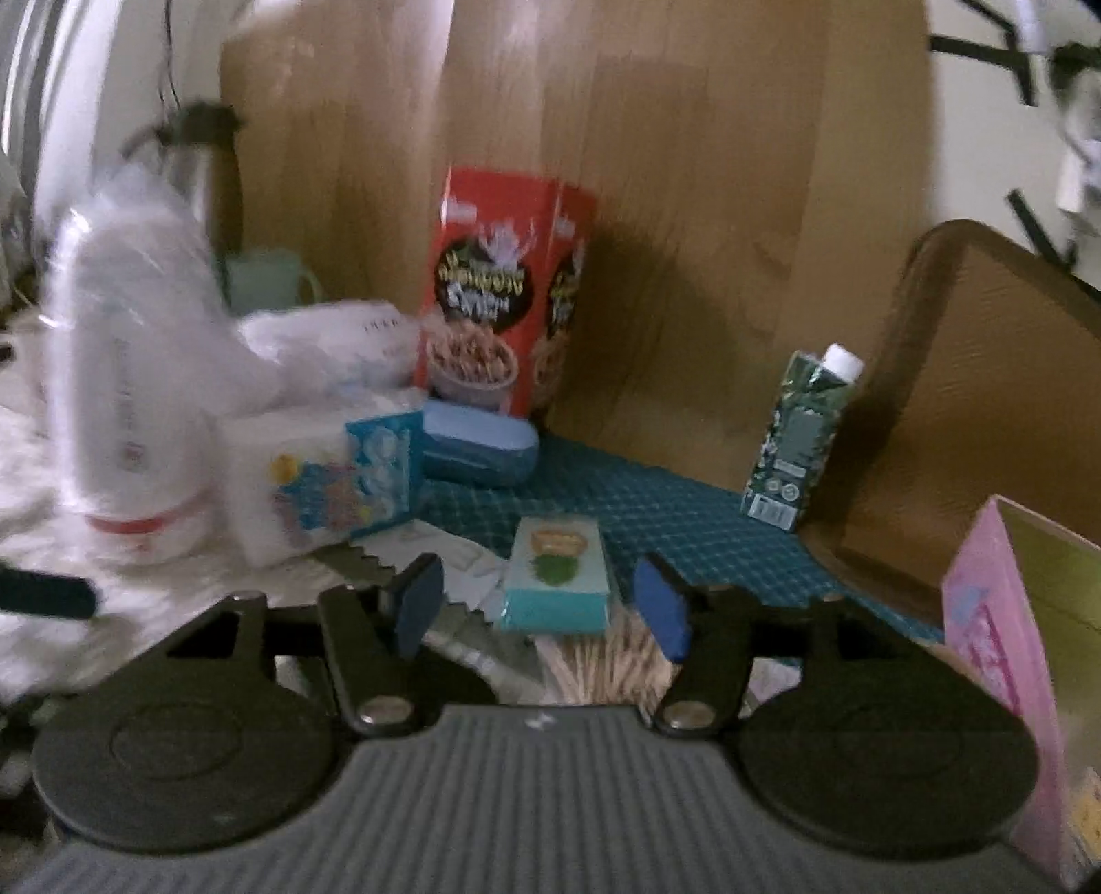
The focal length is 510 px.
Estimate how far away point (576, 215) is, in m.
0.317
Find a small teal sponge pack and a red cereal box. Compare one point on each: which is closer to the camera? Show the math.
Small teal sponge pack: pixel (556, 582), depth ≈ 19.0 cm
Red cereal box: pixel (495, 330), depth ≈ 32.2 cm
Depths: 19.0 < 32.2
Answer: small teal sponge pack
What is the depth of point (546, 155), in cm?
37.8
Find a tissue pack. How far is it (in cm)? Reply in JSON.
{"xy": [307, 476], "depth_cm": 20.3}
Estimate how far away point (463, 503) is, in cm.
28.4
